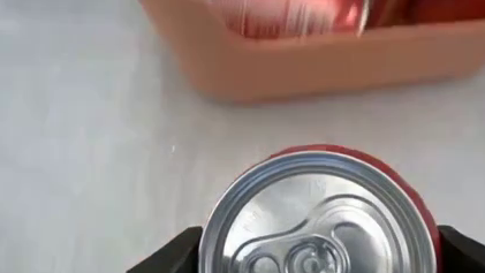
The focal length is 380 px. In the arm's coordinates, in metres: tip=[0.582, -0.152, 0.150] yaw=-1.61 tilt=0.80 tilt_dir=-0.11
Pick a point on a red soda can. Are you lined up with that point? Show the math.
Red soda can: pixel (317, 272)
Spot straight below the gripper: (324, 248)
Offset right in the picture ~ -0.005 m
Offset up in the picture ~ -0.010 m
Picture right, in the arm's axes = (cos(yaw), sin(yaw)) = (cos(-1.61), sin(-1.61)) = (-0.039, -0.999)
Picture up, in the arm's axes = (-sin(yaw), cos(yaw)) = (0.999, -0.039)
Move = offset right * picture right + offset up * picture up = -0.005 * (-0.039, -0.999) + (-0.010) * (0.999, -0.039) = (-0.010, 0.005) m
New position = tip + move = (0.582, -0.152) + (-0.010, 0.005) = (0.572, -0.147) m
Distance to move = sqrt((-0.010)**2 + 0.005**2) = 0.011 m
Lined up (within 0.02 m)? 0.011 < 0.02, so yes
